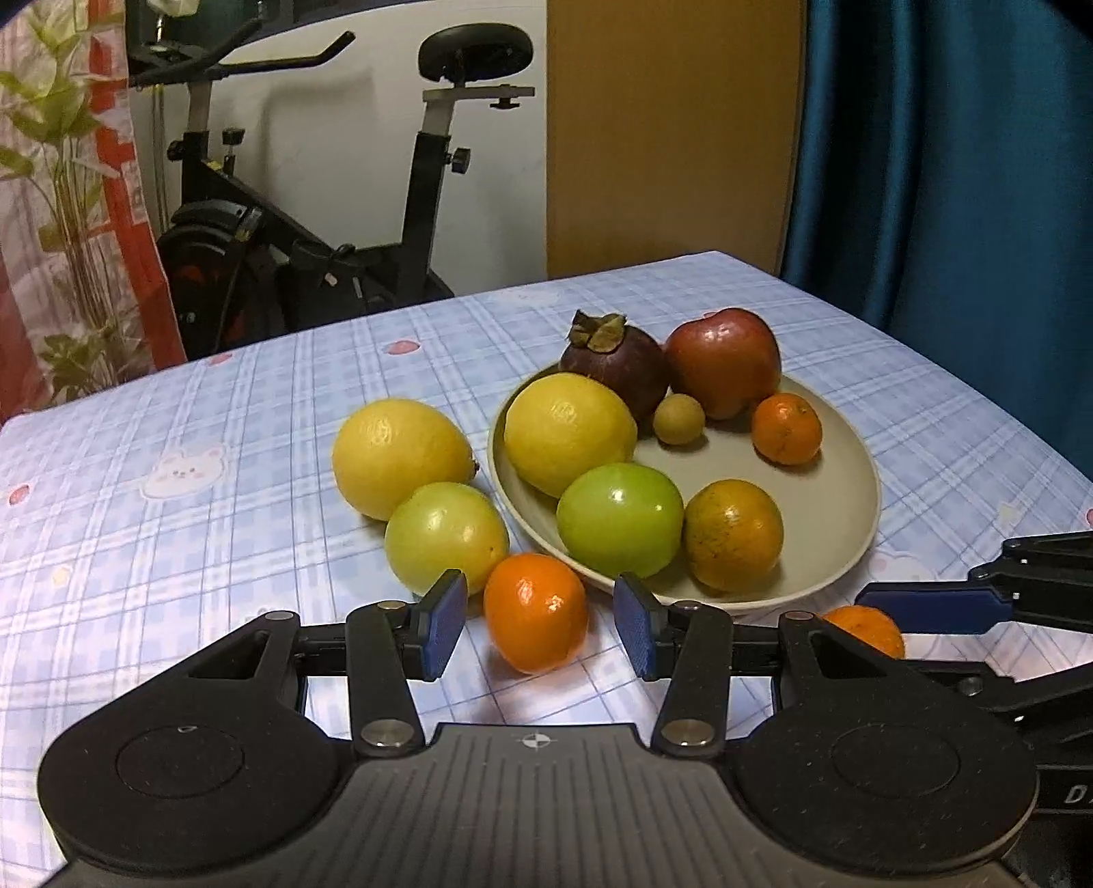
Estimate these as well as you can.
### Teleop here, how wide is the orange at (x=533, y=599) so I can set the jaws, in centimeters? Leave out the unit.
3.5

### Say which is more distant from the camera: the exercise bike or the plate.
exercise bike

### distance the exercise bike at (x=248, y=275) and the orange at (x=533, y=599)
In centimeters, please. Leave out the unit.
112.7

